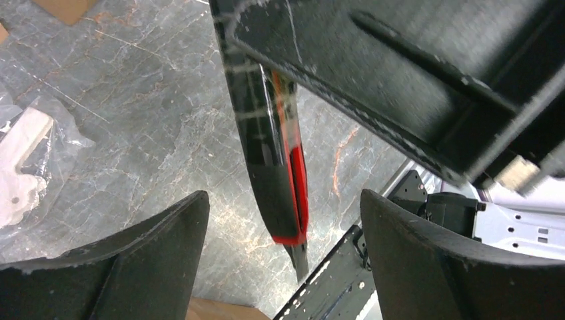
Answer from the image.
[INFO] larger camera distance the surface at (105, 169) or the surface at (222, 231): the surface at (222, 231)
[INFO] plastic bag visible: yes
